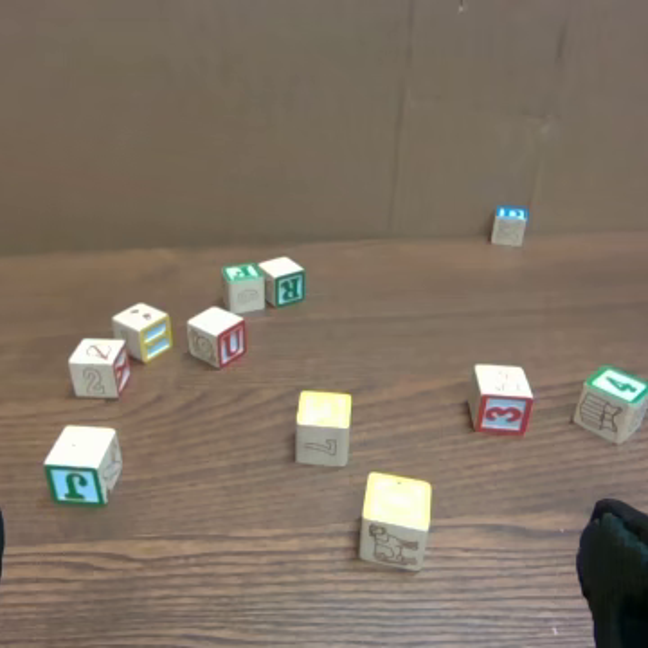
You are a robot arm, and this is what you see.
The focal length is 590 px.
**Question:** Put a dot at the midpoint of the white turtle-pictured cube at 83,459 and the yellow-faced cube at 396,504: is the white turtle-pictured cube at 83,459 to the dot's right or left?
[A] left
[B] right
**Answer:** [A] left

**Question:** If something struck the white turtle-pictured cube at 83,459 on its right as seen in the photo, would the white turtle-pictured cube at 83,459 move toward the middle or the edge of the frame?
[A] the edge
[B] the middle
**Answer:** [A] the edge

